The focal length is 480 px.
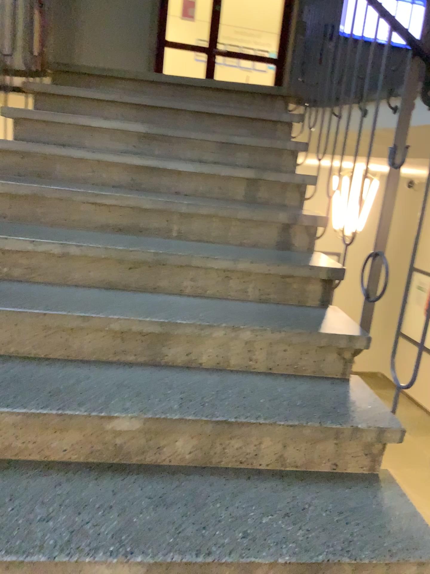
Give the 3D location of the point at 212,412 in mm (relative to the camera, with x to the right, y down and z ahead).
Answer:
(-4, 361, 1307)

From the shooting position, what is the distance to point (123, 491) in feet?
3.96

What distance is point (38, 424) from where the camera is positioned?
1267 millimetres

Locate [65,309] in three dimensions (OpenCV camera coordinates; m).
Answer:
(-0.48, 0.09, 1.52)

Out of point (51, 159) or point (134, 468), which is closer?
point (134, 468)

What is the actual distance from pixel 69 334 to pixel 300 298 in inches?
34.6

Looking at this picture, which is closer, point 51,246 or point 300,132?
point 51,246

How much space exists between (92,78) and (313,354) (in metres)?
2.52

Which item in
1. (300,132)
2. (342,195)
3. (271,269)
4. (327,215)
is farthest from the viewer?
(300,132)

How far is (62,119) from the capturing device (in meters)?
2.60

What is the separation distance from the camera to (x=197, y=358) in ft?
5.16

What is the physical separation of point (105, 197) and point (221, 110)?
1192 millimetres

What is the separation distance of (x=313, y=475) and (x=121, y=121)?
6.83ft

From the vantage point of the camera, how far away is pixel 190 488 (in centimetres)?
125

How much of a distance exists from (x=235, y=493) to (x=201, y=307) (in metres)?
0.65

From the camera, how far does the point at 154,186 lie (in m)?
2.29

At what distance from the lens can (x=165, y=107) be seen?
2.81m

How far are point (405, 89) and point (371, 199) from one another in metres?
0.37

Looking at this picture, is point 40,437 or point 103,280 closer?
point 40,437

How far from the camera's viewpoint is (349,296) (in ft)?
5.87

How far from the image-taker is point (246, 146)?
2572 millimetres

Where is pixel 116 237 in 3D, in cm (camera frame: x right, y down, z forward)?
(-39, -17, 192)

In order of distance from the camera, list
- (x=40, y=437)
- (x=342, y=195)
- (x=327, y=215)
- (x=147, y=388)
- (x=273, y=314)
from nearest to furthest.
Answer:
1. (x=40, y=437)
2. (x=147, y=388)
3. (x=273, y=314)
4. (x=342, y=195)
5. (x=327, y=215)
